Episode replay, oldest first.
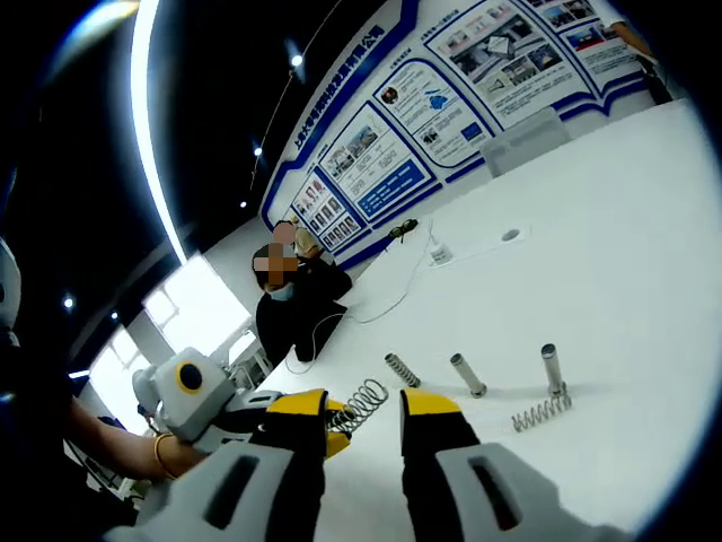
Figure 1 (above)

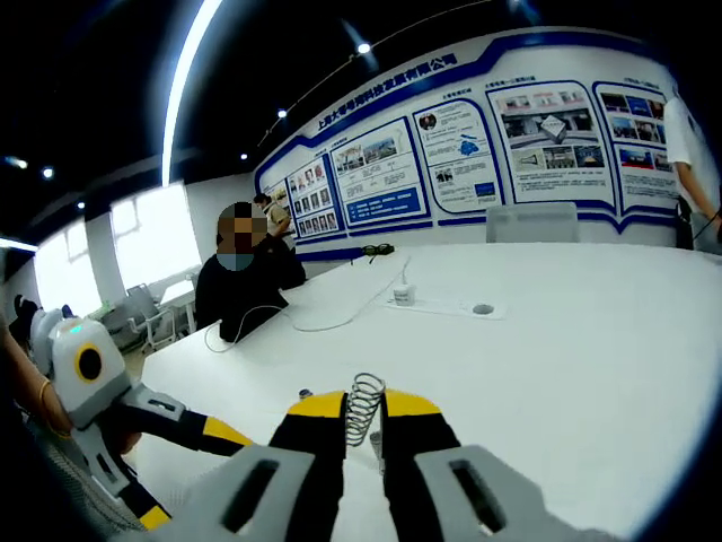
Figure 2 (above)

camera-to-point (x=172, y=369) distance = 0.39 m.
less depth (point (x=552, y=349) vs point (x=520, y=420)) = Point (x=520, y=420).
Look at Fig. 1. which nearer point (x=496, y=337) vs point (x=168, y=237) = Point (x=496, y=337).
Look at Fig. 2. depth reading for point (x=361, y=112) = 2.24 m.
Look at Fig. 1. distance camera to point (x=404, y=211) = 2.68 m.
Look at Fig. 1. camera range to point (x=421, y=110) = 1.72 m.
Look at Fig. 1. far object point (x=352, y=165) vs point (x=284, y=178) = Point (x=284, y=178).
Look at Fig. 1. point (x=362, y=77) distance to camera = 1.73 m.
